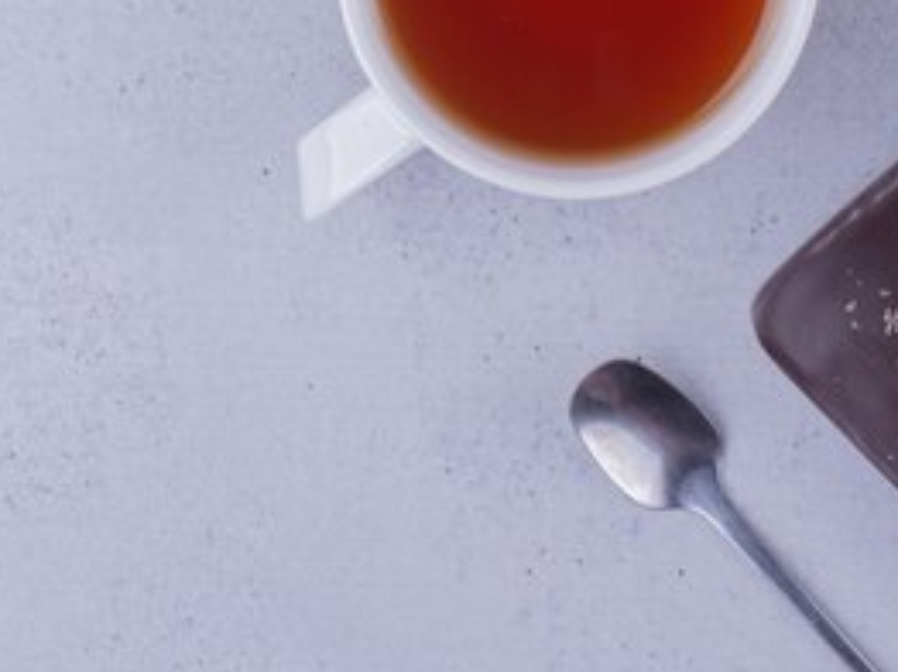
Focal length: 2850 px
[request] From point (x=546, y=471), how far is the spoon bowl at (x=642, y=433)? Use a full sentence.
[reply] The distance of point (x=546, y=471) from the spoon bowl at (x=642, y=433) is about 23 mm.
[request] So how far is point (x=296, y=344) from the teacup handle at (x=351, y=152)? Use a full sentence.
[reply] Point (x=296, y=344) and the teacup handle at (x=351, y=152) sit about 56 mm from each other.
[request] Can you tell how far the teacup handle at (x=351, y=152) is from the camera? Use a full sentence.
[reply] From where the picture was taken, the teacup handle at (x=351, y=152) is about 554 mm away.
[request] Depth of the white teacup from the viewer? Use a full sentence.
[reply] From the lens, the white teacup is about 536 mm away.
